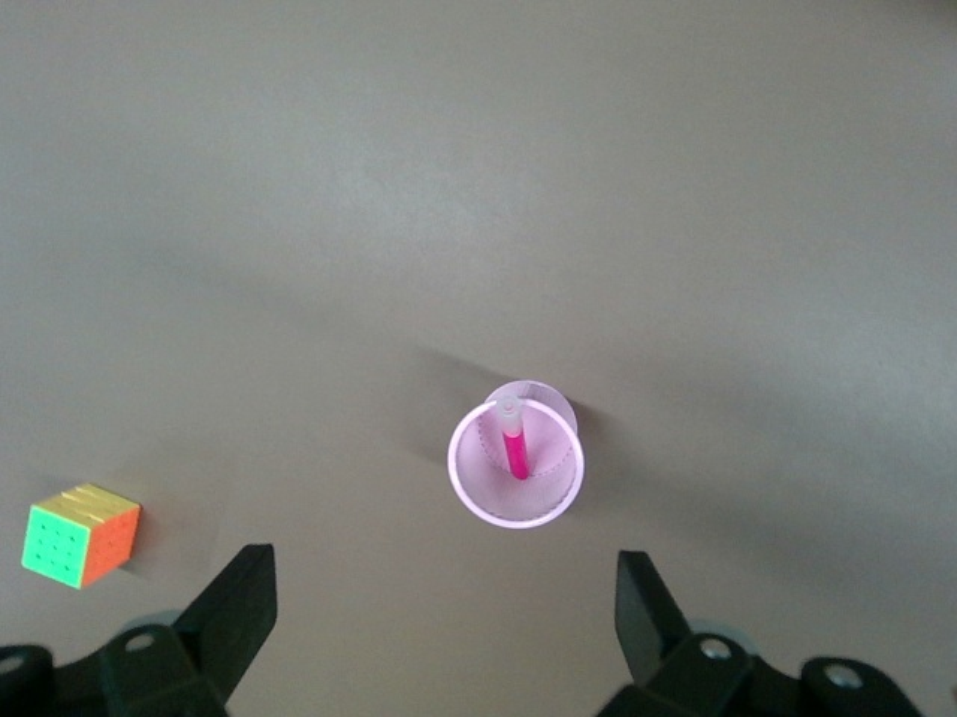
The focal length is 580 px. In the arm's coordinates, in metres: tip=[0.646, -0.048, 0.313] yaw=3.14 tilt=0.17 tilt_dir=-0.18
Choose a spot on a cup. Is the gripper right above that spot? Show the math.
Cup: pixel (477, 502)
Where the gripper would land: (535, 419)
Offset right in the picture ≈ -0.034 m
Offset up in the picture ≈ -0.046 m
Picture right, in the arm's axes = (cos(yaw), sin(yaw)) = (cos(3.14), sin(3.14)) = (-1.000, 0.002)
Picture up, in the arm's axes = (-sin(yaw), cos(yaw)) = (-0.002, -1.000)
Move = offset right × picture right + offset up × picture up = -0.034 × (-1.000, 0.002) + (-0.046) × (-0.002, -1.000) = (0.034, 0.046) m
New position = tip + move = (0.646, -0.048) + (0.034, 0.046) = (0.680, -0.002) m
Distance to move = √(0.034² + 0.046²) = 0.057 m
Lined up (within 0.02 m)? 0.057 ≥ 0.02, so no
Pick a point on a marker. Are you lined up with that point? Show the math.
Marker: pixel (513, 447)
Where the gripper would land: (535, 419)
Offset right in the picture ≈ -0.010 m
Offset up in the picture ≈ -0.010 m
Picture right, in the arm's axes = (cos(yaw), sin(yaw)) = (cos(3.14), sin(3.14)) = (-1.000, 0.002)
Picture up, in the arm's axes = (-sin(yaw), cos(yaw)) = (-0.002, -1.000)
Move = offset right × picture right + offset up × picture up = -0.010 × (-1.000, 0.002) + (-0.010) × (-0.002, -1.000) = (0.010, 0.010) m
New position = tip + move = (0.646, -0.048) + (0.010, 0.010) = (0.656, -0.038) m
Distance to move = √(0.010² + 0.010²) = 0.014 m
Lined up (within 0.02 m)? 0.014 < 0.02, so yes
